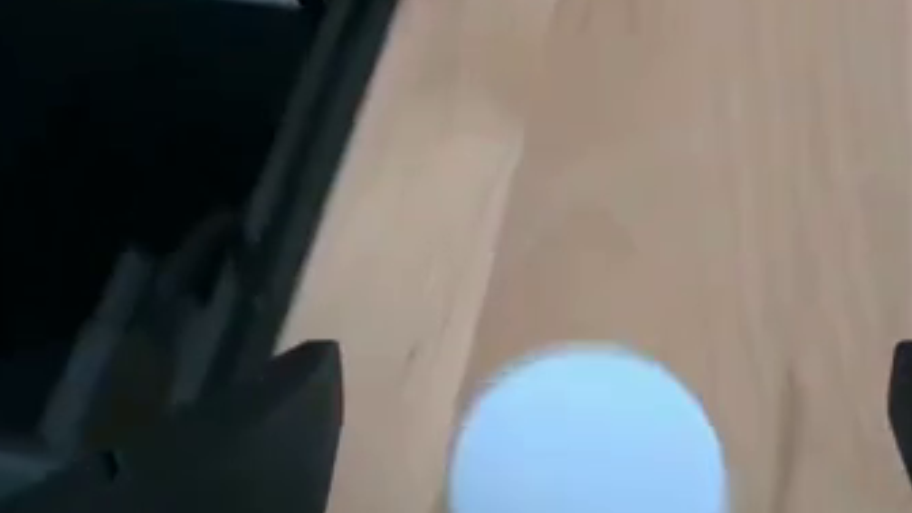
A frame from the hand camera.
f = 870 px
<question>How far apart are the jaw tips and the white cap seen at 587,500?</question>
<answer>0.015 metres.</answer>
